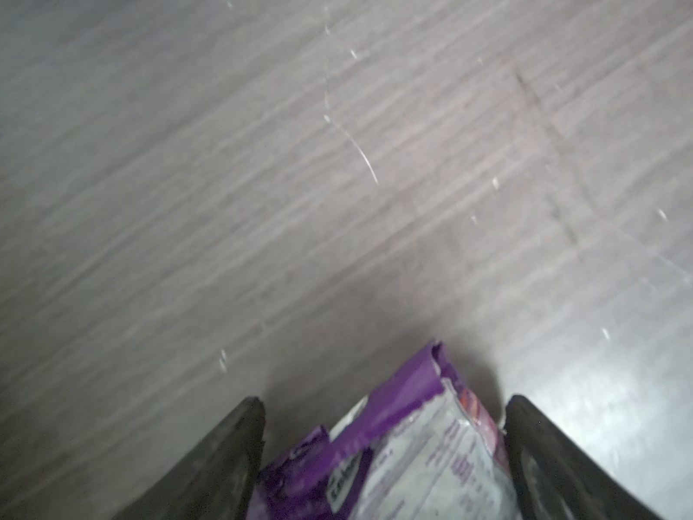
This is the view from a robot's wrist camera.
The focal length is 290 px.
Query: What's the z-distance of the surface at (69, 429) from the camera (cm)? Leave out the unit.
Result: 11
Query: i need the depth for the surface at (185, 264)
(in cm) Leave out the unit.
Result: 11
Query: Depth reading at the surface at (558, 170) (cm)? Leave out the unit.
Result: 9
